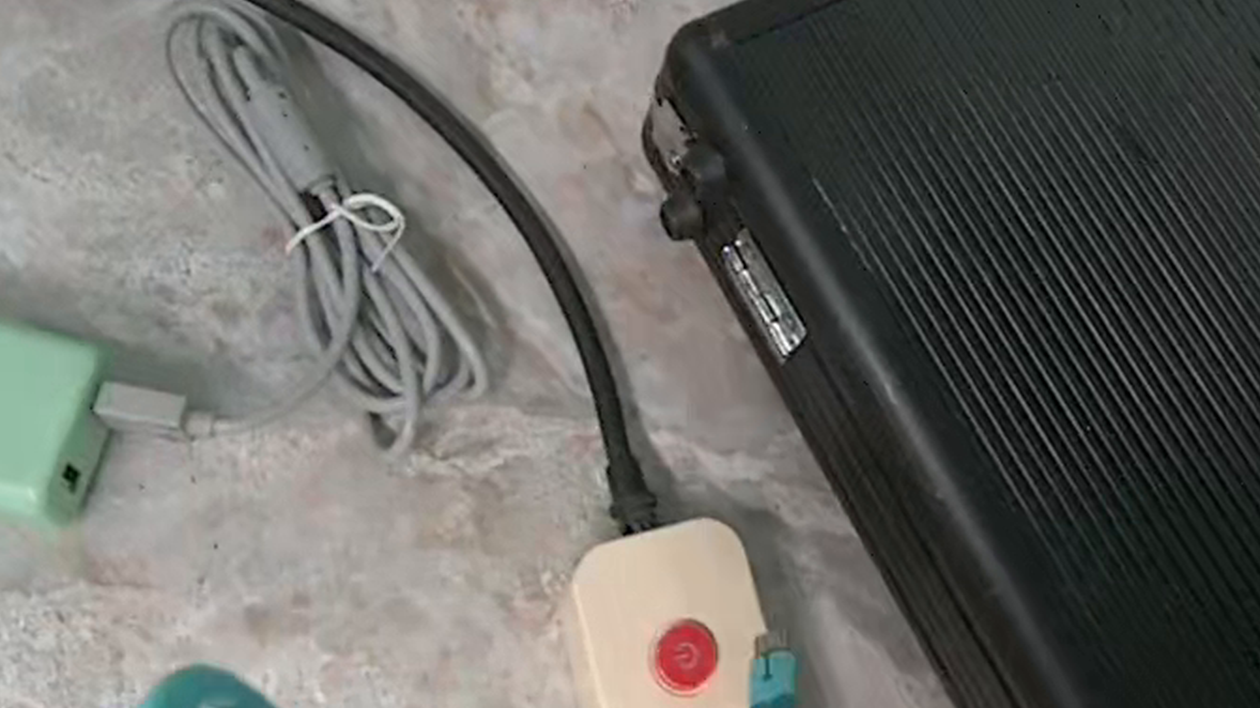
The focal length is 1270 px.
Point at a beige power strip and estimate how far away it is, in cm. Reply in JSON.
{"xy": [667, 598], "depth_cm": 31.9}
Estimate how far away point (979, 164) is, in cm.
34.6
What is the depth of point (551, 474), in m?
0.35
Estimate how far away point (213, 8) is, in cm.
35.7
